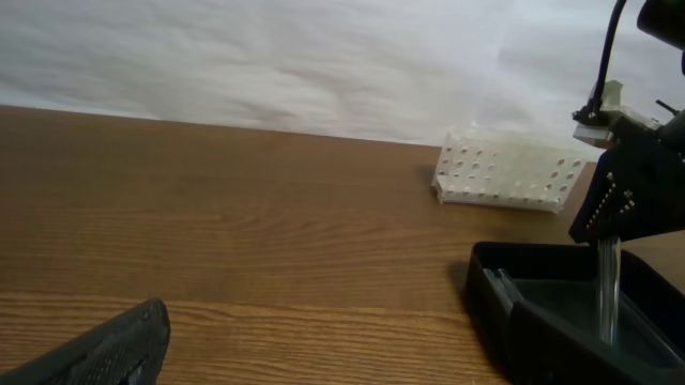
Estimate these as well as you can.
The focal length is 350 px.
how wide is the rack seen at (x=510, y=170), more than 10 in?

Nope.

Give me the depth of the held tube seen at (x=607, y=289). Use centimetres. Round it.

~29 cm.

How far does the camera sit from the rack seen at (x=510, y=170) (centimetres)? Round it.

~46 cm.

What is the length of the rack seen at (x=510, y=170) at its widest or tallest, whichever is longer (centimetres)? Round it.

~19 cm.

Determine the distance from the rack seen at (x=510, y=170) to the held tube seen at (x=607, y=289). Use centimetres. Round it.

~21 cm.

